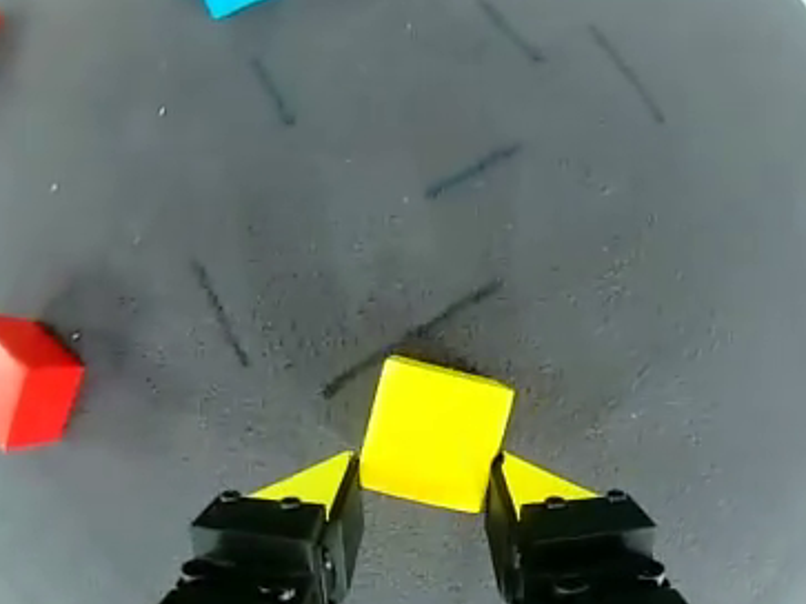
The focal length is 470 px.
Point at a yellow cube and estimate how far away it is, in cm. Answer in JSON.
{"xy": [438, 420], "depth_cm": 9.7}
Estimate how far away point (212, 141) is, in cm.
13.1
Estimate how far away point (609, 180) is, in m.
0.14
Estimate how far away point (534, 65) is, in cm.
14.7
